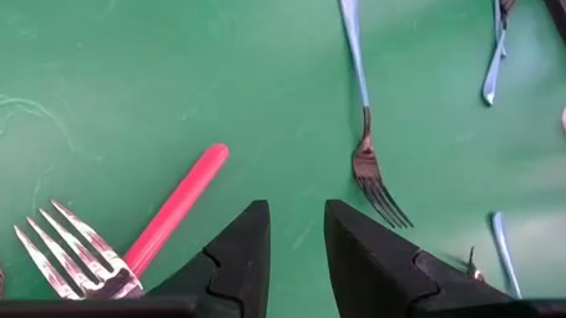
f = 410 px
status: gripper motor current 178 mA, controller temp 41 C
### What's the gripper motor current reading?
178 mA

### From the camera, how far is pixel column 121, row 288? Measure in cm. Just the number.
17.0

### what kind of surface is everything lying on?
A flat green surface

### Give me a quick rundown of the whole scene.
Several utensils, including forks, are scattered over a green surface, with some cut off by the frame edges. Light blue handles are on the right side and a red-pink one is at lower left. Two dark gripper jaws reach in from the bottom.

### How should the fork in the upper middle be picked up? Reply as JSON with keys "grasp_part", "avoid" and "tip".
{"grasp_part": "handle", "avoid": "tines", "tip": "close the jaws across the narrow width of the handle"}

